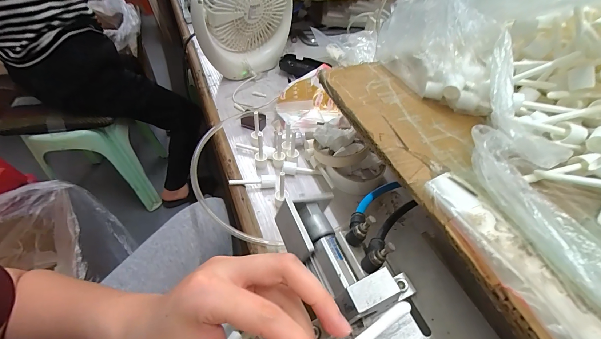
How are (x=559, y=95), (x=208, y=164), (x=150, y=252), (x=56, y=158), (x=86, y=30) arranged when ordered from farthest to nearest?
(x=56, y=158) > (x=208, y=164) > (x=86, y=30) > (x=150, y=252) > (x=559, y=95)

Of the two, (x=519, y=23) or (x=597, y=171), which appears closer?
(x=597, y=171)

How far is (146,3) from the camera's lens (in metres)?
2.01

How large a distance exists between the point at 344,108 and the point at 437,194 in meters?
0.14

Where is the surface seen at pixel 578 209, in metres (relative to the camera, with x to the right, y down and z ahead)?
(0.227, 0.032, 0.225)

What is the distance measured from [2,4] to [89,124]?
32.4 cm

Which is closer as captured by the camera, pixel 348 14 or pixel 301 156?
pixel 301 156

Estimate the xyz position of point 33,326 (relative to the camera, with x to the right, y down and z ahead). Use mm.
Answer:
(-214, 126, 222)

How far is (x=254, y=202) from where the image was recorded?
385mm

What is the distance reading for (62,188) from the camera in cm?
68.5

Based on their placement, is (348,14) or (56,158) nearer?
(348,14)

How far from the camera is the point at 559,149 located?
0.23 m

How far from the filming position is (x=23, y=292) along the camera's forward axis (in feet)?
0.80

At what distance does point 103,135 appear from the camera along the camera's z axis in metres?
0.91

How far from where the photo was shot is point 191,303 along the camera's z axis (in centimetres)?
14.7

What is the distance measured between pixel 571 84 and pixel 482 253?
0.693 ft

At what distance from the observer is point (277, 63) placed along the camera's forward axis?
0.62 meters

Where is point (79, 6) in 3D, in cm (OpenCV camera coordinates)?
(-58.9, -43.4, 73.6)

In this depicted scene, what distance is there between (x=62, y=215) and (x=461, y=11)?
93.4cm

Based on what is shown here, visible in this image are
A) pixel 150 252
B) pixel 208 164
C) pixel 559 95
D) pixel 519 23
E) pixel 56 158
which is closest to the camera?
pixel 559 95

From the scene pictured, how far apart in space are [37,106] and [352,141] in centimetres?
104.7

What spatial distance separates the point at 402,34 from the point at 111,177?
1462 mm

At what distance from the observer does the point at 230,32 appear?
52.0 cm
